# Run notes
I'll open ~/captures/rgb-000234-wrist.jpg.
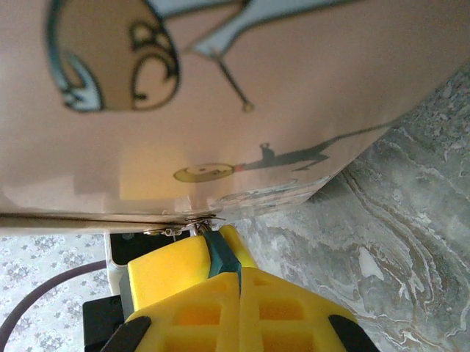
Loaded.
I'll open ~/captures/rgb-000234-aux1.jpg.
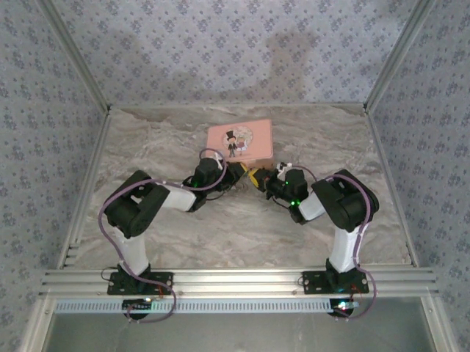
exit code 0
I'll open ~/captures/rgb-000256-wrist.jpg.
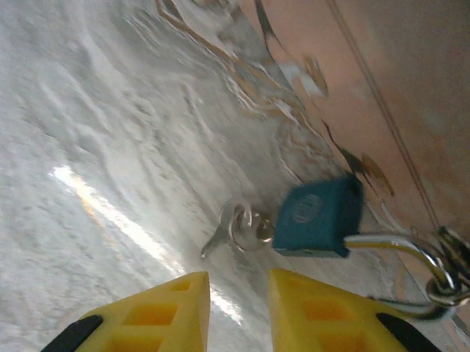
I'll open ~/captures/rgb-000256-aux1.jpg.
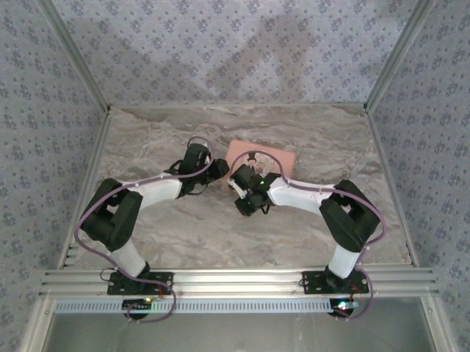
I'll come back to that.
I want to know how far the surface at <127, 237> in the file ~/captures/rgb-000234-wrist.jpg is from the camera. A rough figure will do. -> Roughly 7 in.
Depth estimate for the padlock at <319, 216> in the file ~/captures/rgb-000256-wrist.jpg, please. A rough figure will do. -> Roughly 4 in.
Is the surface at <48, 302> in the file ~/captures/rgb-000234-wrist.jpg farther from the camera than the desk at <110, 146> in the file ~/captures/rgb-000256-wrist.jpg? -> Yes.
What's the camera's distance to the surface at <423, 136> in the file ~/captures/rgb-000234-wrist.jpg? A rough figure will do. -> Roughly 4 in.
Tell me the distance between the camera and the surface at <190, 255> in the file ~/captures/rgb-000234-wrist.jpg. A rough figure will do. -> Roughly 5 in.
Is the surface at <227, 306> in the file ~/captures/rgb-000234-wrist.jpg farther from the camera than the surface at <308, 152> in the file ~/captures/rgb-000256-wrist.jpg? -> No.
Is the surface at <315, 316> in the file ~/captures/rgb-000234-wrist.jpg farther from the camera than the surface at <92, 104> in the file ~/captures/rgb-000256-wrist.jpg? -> No.
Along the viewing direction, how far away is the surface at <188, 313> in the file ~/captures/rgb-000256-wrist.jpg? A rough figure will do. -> Roughly 3 in.
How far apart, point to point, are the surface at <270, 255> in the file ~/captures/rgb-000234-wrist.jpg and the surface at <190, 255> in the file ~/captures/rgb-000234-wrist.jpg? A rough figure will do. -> Roughly 13 in.
